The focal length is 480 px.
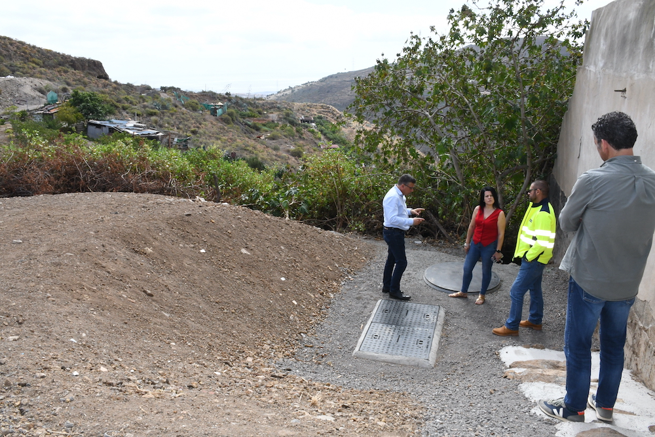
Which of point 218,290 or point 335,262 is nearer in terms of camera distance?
point 218,290

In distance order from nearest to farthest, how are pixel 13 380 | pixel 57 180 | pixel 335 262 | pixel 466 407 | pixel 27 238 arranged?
pixel 13 380
pixel 466 407
pixel 27 238
pixel 335 262
pixel 57 180

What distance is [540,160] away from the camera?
7145mm

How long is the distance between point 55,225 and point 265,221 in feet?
8.61

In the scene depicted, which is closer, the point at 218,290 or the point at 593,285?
the point at 593,285

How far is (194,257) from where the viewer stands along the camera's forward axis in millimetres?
5242

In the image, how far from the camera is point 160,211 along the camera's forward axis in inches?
231

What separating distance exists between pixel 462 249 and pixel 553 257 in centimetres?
143

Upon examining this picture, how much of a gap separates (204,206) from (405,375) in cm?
371

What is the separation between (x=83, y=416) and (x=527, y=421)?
246cm

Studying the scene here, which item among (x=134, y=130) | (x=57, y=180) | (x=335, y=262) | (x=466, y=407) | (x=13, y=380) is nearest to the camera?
(x=13, y=380)

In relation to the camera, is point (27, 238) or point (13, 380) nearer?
point (13, 380)

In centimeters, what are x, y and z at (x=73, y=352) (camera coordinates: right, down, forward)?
(-162, 85, 304)

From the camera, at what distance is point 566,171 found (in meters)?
6.39

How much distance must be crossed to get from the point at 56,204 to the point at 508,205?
6748mm

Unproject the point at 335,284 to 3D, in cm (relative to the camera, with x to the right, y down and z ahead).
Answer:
(10, 85, 609)

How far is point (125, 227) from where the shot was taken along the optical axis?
5.13 metres

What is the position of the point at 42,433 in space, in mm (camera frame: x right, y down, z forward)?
(-1292, 975, 2160)

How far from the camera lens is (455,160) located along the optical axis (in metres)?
8.02

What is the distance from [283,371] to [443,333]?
1.85 m

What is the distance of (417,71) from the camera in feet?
25.5

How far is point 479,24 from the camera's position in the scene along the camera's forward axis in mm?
7262

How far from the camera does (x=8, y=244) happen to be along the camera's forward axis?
4.61m
